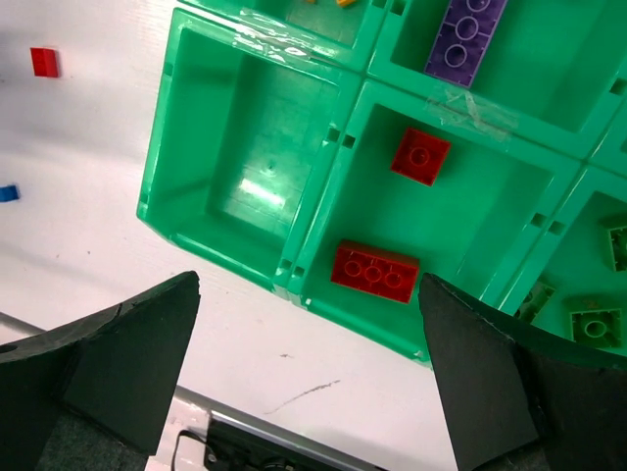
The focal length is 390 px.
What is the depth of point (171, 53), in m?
0.230
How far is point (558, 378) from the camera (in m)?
0.061
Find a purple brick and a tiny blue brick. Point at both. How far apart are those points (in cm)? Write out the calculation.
Purple brick: pixel (471, 20), depth ≈ 23.0 cm
Tiny blue brick: pixel (10, 193), depth ≈ 40.0 cm
Gap across the image ≈ 42.7 cm
Depth gap = 40.0 − 23.0 = 17.0 cm
Total distance = √(gap across the image² + depth gap²) = √(42.7² + 17.0²) = 46.0 cm
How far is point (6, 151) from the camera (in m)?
0.393
